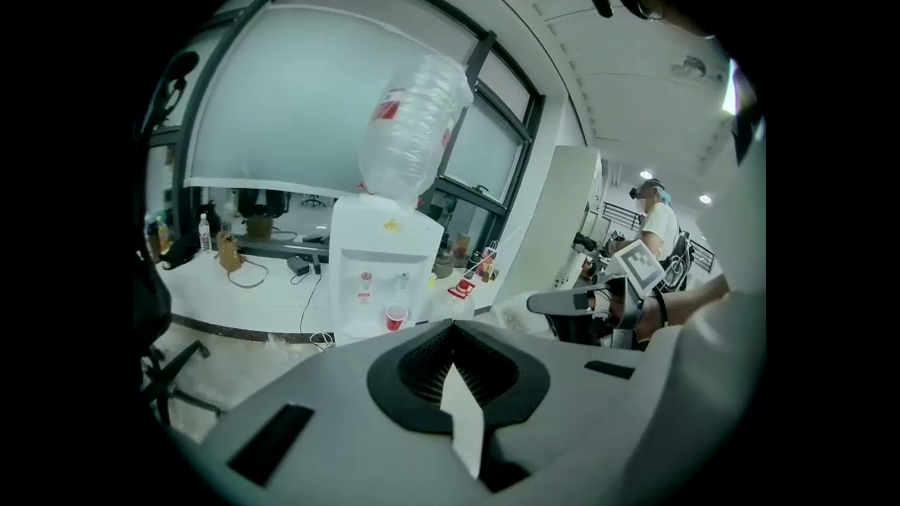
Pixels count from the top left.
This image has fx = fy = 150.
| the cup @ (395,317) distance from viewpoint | 19 inches. |
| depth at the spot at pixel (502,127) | 44 inches. |
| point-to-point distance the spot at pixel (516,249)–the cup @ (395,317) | 51 inches. |
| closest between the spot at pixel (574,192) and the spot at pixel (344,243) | The spot at pixel (344,243). |
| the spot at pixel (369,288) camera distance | 17 inches. |
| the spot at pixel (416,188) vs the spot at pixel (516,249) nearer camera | The spot at pixel (416,188). |
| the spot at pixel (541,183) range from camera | 49 inches. |
